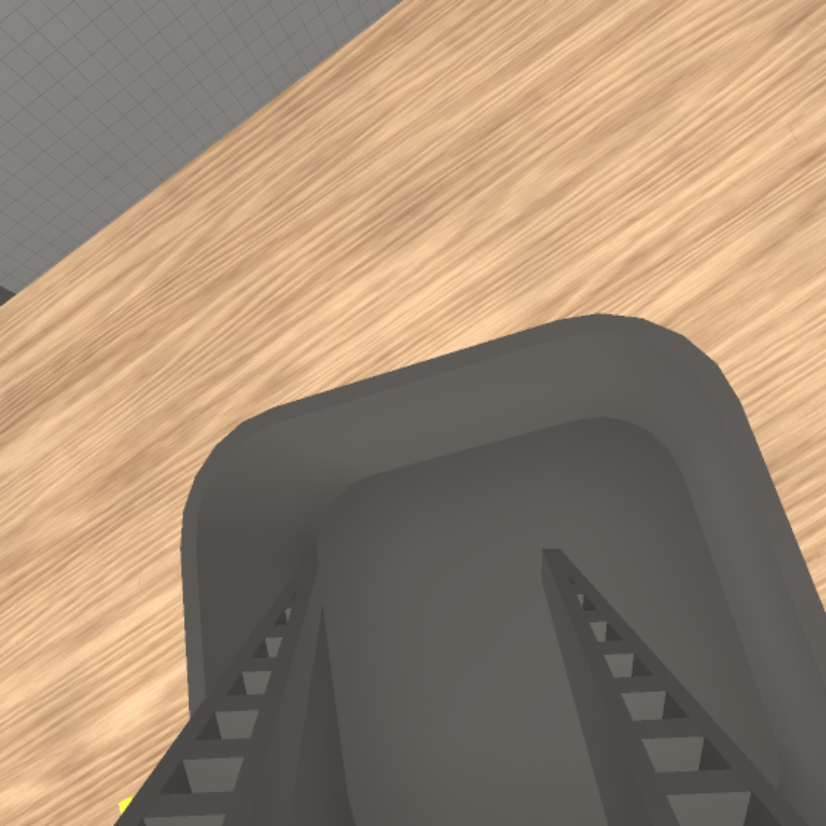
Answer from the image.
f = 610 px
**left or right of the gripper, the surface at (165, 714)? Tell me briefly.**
Left for the surface at (165, 714).

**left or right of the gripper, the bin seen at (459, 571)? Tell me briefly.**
Right for the bin seen at (459, 571).

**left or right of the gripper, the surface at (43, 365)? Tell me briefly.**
Left for the surface at (43, 365).

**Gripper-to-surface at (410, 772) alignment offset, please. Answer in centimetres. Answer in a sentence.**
Shift 0.5 centimetres to the left and 9.4 centimetres down.

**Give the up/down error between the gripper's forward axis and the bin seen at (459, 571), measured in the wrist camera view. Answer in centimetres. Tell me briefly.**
Looks like 4.1 centimetres down.

